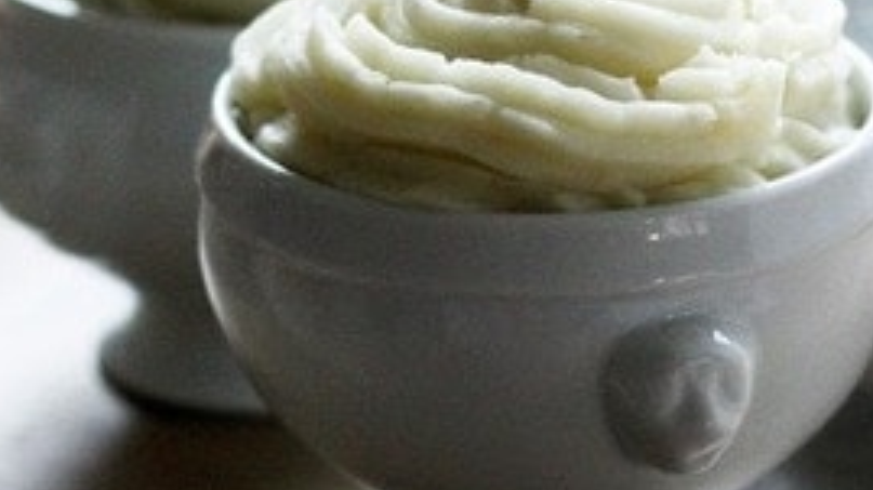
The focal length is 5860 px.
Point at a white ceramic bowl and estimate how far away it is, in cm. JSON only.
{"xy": [559, 394], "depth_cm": 86.7}
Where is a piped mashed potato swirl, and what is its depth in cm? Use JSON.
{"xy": [556, 50], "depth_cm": 87.2}
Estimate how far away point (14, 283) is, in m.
1.06
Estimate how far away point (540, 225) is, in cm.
85.9
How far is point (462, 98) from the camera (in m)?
0.86
